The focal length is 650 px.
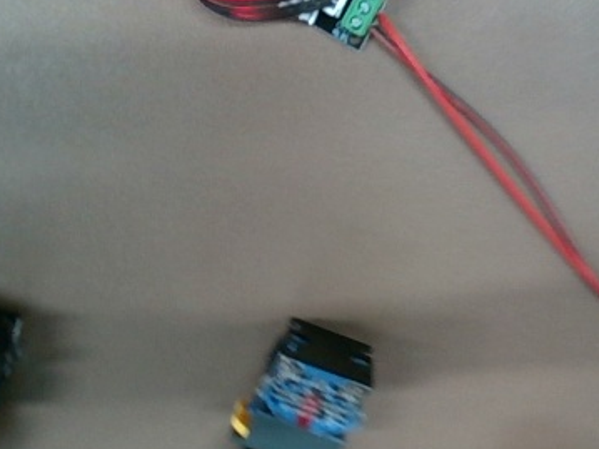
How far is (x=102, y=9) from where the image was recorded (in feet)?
0.683

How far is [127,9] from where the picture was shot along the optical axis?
0.681 ft

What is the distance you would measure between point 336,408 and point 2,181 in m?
0.135

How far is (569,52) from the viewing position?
0.198 meters

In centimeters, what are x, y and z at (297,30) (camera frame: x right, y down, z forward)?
(0.0, -6.0, 20.4)

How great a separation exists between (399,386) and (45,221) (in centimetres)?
13.9

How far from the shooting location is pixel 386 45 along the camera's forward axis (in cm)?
20.2

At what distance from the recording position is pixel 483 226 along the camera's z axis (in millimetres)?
218

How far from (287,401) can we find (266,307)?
0.036 metres

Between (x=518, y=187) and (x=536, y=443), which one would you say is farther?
(x=536, y=443)

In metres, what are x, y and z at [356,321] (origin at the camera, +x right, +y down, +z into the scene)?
(0.021, 0.035, 0.235)

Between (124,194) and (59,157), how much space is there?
23mm

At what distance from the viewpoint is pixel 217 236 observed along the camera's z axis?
22.9 cm

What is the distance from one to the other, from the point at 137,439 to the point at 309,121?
143 mm

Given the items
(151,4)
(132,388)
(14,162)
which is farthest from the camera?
(132,388)

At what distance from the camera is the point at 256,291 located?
234mm

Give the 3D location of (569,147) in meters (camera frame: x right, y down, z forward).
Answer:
(0.090, -0.026, 0.207)

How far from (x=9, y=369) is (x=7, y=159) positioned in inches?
3.10

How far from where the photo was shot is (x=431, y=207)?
0.715ft

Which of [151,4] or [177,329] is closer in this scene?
[151,4]

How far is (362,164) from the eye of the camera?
8.49 inches

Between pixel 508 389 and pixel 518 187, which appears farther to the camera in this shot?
pixel 508 389

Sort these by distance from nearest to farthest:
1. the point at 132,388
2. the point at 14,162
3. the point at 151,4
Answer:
the point at 151,4
the point at 14,162
the point at 132,388
